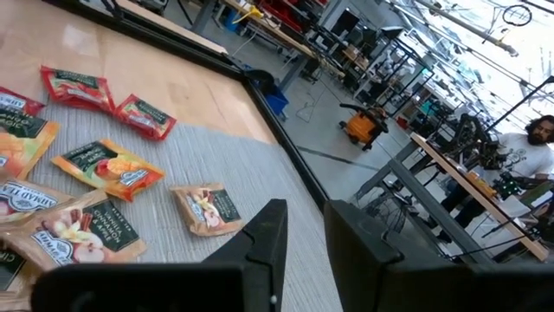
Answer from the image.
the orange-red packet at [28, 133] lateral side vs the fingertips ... Left.
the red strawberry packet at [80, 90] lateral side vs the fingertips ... Left.
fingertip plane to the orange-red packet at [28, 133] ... 13 centimeters.
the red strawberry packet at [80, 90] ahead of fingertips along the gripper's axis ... 21 centimeters.
